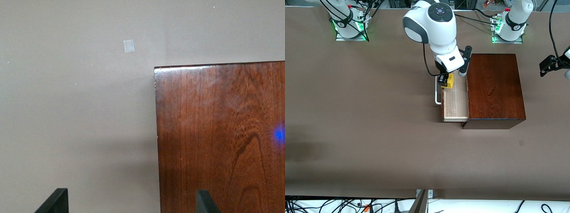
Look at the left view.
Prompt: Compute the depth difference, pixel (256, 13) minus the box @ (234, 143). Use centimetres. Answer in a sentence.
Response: The range offset of pixel (256, 13) beyond the box @ (234, 143) is 18.2 centimeters.

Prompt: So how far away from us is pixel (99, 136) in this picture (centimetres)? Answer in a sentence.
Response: The range from the camera to pixel (99, 136) is 56.7 centimeters.

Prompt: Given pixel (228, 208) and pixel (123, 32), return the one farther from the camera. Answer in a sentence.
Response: From the camera's viewpoint, the farther of pixel (228, 208) and pixel (123, 32) is pixel (123, 32).

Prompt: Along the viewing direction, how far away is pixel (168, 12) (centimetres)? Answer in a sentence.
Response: In this image, the depth of pixel (168, 12) is roughly 53.3 centimeters.

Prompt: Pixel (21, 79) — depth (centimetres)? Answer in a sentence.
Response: The estimated depth of pixel (21, 79) from the camera is 56.4 centimeters.

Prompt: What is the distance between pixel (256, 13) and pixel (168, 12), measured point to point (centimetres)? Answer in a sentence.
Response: The straight-line distance between pixel (256, 13) and pixel (168, 12) is 21.3 centimeters.

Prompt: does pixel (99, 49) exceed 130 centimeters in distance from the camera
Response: No.

